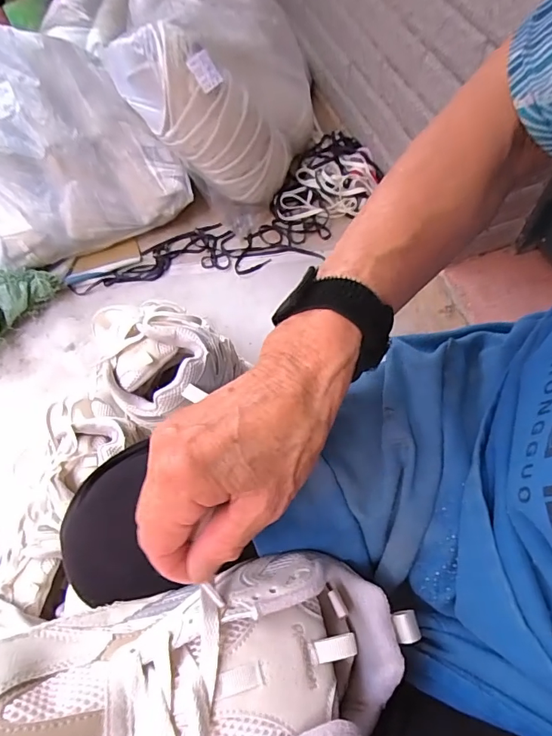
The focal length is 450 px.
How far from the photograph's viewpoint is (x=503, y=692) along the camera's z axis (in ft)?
0.785

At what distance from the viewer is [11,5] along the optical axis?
4.591 feet

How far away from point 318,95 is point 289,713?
135.2 cm

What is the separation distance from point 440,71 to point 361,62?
0.903 feet

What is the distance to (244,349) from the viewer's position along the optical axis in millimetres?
862

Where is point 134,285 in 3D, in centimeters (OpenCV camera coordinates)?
(-28.3, -15.8, 94.0)

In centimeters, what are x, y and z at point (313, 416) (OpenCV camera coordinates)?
(1.7, 2.3, 20.5)

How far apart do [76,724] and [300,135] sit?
1.107m

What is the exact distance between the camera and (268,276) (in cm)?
93.1

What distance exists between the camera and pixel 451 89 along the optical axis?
2.383 ft

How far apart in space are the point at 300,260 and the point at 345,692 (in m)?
0.801

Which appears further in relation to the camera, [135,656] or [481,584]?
[481,584]

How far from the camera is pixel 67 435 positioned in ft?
1.690

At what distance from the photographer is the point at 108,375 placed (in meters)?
0.496

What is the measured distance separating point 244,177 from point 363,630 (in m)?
0.853

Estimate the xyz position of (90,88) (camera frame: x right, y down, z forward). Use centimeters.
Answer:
(-34.4, -50.9, 91.7)

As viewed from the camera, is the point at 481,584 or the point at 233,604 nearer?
the point at 233,604

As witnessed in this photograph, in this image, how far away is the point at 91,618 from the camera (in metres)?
0.232

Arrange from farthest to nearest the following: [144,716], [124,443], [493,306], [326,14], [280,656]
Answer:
1. [326,14]
2. [493,306]
3. [124,443]
4. [280,656]
5. [144,716]

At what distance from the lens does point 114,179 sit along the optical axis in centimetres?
93.6

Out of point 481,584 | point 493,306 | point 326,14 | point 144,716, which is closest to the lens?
point 144,716

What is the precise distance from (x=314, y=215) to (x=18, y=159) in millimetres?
560

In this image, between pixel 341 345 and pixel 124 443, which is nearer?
pixel 341 345
